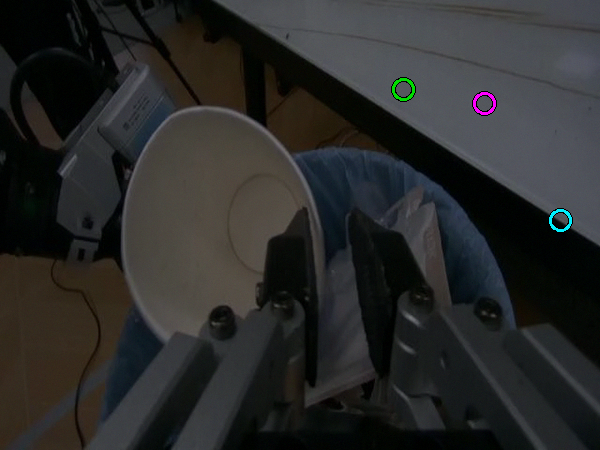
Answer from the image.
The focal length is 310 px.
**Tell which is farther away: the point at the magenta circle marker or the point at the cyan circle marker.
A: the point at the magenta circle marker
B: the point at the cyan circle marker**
A

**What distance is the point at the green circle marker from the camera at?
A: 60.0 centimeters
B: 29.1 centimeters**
B

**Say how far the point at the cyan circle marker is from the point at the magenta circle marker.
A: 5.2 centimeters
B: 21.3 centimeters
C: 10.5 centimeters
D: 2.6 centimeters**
C

